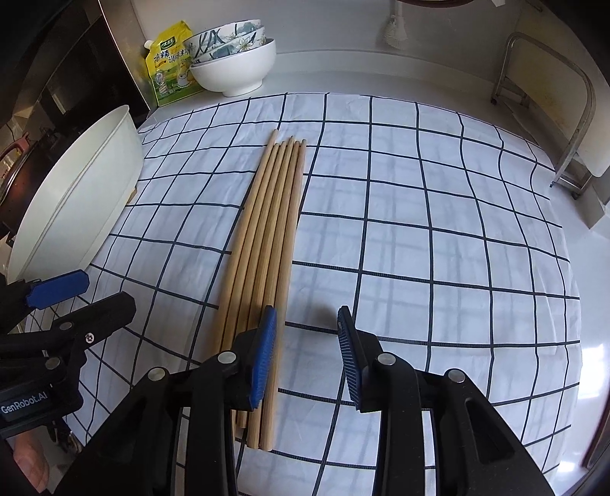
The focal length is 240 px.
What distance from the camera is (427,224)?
0.150m

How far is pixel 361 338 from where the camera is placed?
3.64 inches

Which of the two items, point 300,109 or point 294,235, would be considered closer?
point 294,235

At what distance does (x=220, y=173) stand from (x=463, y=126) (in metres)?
0.240

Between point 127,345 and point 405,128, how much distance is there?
0.308 meters

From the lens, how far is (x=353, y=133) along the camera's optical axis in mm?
200

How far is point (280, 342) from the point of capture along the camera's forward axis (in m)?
0.126

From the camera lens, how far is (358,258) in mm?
145

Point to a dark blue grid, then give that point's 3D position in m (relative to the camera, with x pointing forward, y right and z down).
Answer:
(430, 228), at (0.148, 0.087, -0.022)

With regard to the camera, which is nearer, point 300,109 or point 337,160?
point 337,160

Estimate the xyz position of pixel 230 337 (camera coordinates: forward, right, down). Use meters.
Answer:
(0.127, -0.044, 0.045)

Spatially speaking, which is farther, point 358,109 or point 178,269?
point 358,109

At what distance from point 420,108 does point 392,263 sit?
0.167 metres

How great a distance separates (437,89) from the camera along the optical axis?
25.8cm

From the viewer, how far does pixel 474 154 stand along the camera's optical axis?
0.171 meters

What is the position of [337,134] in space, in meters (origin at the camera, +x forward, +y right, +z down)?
(0.202, 0.030, -0.121)

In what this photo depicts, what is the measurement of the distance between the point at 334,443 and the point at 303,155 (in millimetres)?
211

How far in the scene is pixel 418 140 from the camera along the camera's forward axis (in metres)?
0.187
